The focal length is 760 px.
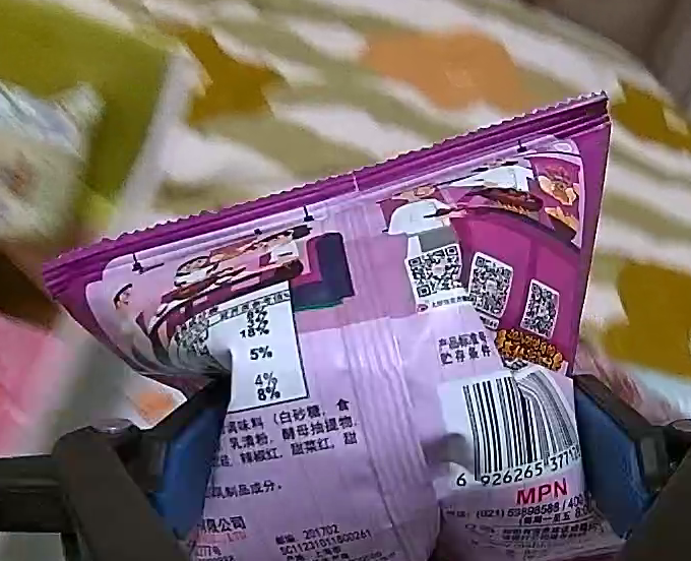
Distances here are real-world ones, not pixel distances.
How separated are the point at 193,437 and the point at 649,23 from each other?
1556mm

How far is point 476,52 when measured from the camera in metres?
1.078

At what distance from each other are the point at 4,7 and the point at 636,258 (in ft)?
2.499

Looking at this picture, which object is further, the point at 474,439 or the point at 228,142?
the point at 228,142

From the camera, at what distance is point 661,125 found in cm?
113.1

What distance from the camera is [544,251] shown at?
5.24 inches

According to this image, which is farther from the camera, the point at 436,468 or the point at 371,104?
the point at 371,104

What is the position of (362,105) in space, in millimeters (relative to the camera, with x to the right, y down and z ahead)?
(19, -212, 904)

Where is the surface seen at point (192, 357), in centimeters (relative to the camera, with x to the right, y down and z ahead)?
(-2.8, 1.4, 13.8)

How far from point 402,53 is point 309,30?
13.6cm

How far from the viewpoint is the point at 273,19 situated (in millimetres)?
1016

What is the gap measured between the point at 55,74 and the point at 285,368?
0.318m

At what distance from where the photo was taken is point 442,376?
0.124 meters

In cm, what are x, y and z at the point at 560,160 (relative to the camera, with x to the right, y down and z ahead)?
(4.1, -2.3, 14.0)

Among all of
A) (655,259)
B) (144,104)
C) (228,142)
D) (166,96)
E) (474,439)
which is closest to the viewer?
(474,439)

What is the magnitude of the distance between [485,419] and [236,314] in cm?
4.7

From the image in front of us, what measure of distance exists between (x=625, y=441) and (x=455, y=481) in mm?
29

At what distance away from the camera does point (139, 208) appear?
0.961ft

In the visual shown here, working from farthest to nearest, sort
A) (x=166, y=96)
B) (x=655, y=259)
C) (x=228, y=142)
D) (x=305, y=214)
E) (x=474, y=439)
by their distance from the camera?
(x=655, y=259)
(x=228, y=142)
(x=166, y=96)
(x=305, y=214)
(x=474, y=439)

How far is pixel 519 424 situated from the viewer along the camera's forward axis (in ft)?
0.396

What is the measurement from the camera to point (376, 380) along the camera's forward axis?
125 mm

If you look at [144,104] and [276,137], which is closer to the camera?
[144,104]

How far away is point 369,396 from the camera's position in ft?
0.408
